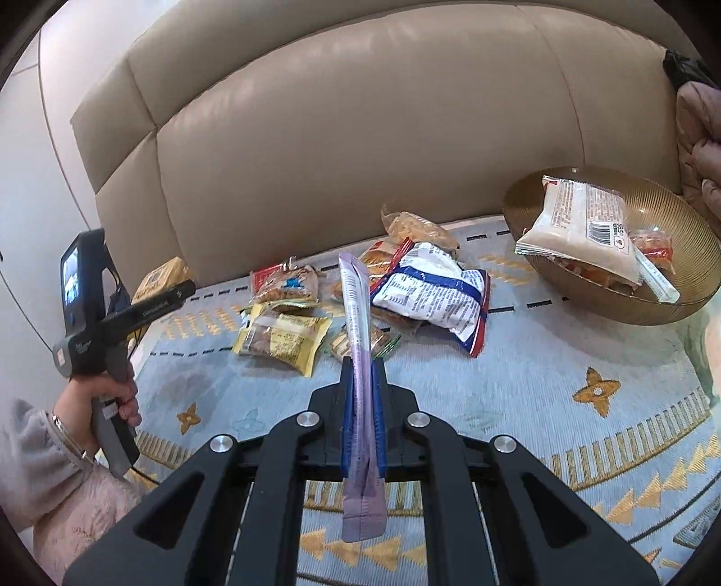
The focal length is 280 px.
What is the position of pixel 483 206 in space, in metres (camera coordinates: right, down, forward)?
(0.170, -0.133, 0.339)

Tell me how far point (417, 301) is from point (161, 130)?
516 mm

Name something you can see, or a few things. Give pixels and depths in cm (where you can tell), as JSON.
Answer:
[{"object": "white packet", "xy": [581, 226], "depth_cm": 16.1}, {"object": "yellow packet", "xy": [283, 338], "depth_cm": 27.0}, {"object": "pink padded garment", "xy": [699, 149]}, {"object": "thin purple stick sachet", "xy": [355, 307]}, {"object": "patterned light-blue rug", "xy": [518, 383], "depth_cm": 18.3}, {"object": "ribbed amber bowl", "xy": [667, 311]}]

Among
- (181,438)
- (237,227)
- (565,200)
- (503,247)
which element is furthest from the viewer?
(237,227)

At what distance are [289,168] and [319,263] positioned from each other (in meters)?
0.141

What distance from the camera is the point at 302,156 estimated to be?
324mm

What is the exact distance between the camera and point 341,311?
32.1cm

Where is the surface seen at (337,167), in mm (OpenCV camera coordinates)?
(-29, -176, 329)

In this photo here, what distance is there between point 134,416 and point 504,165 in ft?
1.646

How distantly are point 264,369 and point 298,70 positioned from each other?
0.384 meters

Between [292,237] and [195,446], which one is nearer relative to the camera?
[195,446]

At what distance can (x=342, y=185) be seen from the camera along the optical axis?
343 millimetres

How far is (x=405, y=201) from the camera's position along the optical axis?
34.9 cm

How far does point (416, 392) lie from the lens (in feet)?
0.696

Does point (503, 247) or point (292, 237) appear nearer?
point (503, 247)

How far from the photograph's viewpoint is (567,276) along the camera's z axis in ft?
0.529

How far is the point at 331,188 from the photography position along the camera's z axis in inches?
13.67

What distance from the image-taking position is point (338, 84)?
270mm
